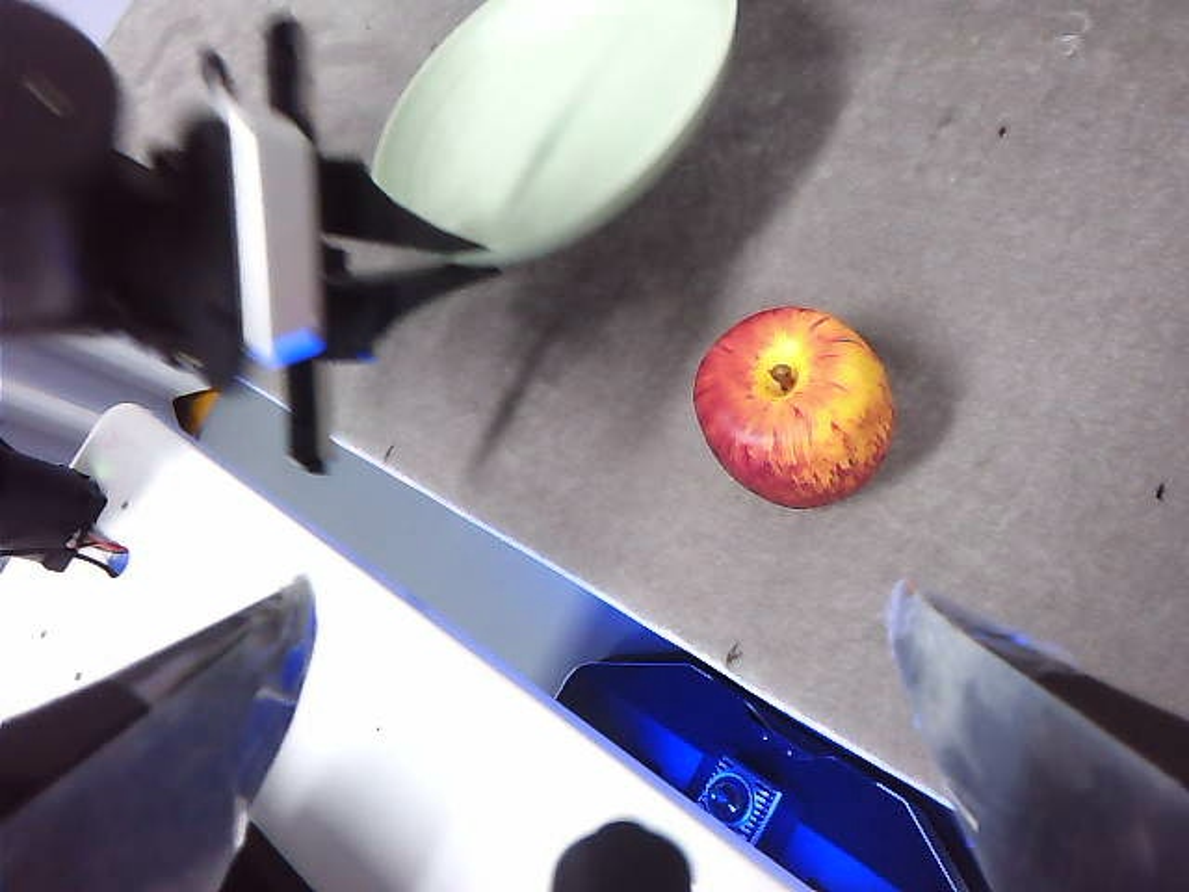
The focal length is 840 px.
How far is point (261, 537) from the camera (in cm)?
46.8
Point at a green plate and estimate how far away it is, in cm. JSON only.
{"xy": [550, 110], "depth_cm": 41.9}
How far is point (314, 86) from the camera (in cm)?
59.0
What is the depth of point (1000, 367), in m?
0.326
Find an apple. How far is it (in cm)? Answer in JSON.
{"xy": [794, 407], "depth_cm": 28.9}
